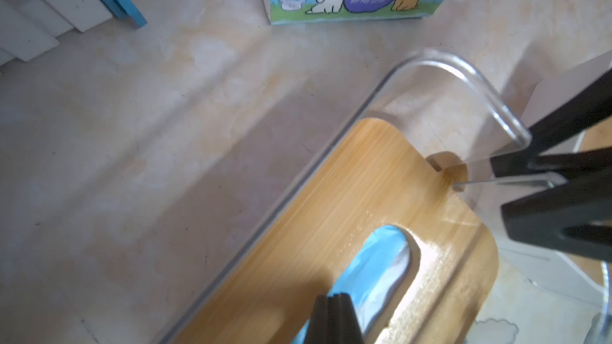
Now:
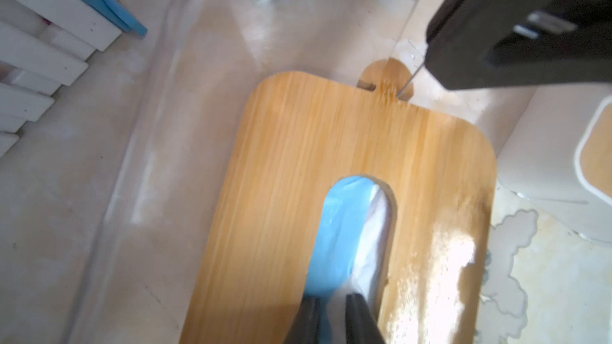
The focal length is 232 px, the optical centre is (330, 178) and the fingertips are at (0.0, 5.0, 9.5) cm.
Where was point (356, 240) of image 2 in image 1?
[376, 278]
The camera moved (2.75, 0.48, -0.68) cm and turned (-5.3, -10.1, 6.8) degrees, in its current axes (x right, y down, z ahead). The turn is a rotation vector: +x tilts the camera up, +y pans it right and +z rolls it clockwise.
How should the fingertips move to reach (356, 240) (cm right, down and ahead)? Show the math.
In image 1: (376, 278)
Lens distortion: small
Without the rotation = (376, 278) rotated by (5.3, 10.1, -6.8) degrees = (429, 250)
Shift in x = 429 − 356 = 73 px
Pixels from centre = 429 − 330 = 99 px
Depth = (focal length × move right − pixels from centre × move ahead) ÷ shift = (232 × 2.75 − 99 × (-0.68)) ÷ 73 = (638 − (-67.32)) ÷ 73 = 705.32 ÷ 73 = 9.7 cm
Right of the camera ≈ 1.1 cm
Down from the camera ≈ 2.4 cm
Offset = (right, down, depth) − fingertips = (1.1, 2.4, 9.7) − (0.0, 5.0, 9.5) = (1.1, -2.6, 0.2) cm
Would closing now pinch that exact spot? no
